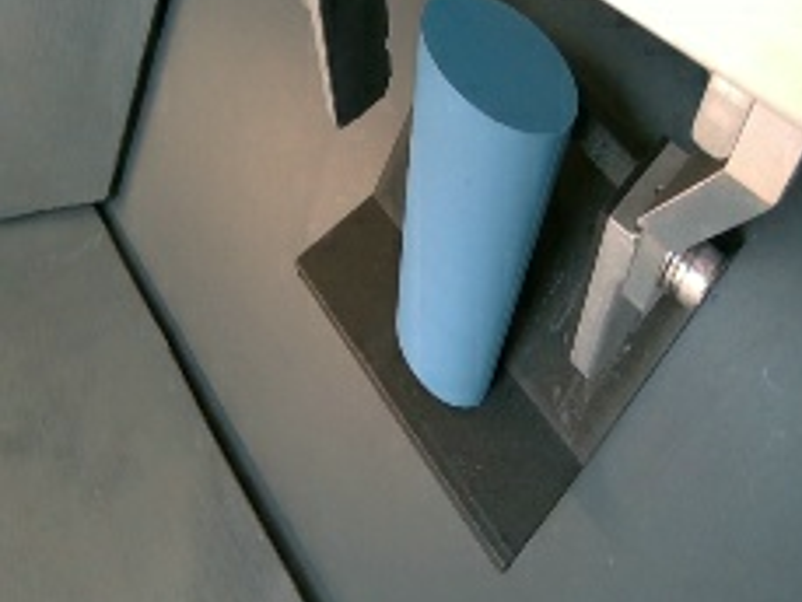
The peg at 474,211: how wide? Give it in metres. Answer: 0.037
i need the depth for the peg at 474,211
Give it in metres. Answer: 0.132
